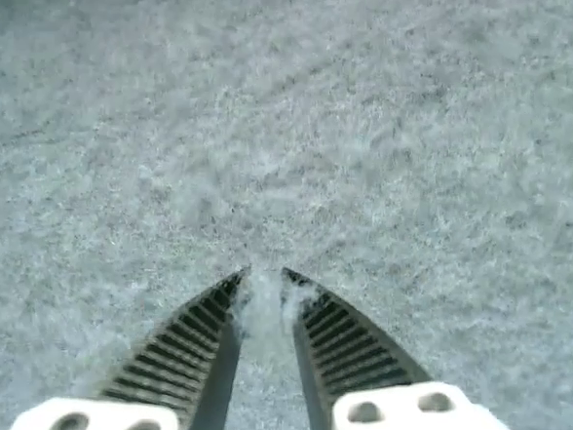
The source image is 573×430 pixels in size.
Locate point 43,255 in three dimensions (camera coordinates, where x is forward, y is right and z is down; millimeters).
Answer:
(232, -129, 22)

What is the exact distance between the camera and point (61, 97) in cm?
27.3

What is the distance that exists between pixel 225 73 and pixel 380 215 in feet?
0.42

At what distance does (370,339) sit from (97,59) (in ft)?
0.87

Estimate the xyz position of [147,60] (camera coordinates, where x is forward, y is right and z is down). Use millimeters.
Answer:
(275, -88, -97)

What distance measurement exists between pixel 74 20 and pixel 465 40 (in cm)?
25.4

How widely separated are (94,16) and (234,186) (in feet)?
0.57

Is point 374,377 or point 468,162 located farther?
point 468,162

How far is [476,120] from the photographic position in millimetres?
230

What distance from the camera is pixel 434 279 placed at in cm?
20.2

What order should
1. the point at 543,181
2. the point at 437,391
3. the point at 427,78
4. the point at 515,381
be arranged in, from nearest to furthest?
1. the point at 437,391
2. the point at 515,381
3. the point at 543,181
4. the point at 427,78

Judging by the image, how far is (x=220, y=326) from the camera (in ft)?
0.35

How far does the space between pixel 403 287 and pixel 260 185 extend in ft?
0.29

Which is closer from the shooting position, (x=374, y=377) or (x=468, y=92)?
(x=374, y=377)

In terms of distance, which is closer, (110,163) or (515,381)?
(515,381)

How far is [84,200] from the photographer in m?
0.24

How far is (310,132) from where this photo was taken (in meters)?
0.24

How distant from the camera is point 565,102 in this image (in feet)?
0.74

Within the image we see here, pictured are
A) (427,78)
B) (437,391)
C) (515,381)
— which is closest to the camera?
(437,391)

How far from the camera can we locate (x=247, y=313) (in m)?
0.12

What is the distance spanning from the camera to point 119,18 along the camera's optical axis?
0.29 m

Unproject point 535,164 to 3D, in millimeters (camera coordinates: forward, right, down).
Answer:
(217, 121, -25)

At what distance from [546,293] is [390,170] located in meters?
0.09
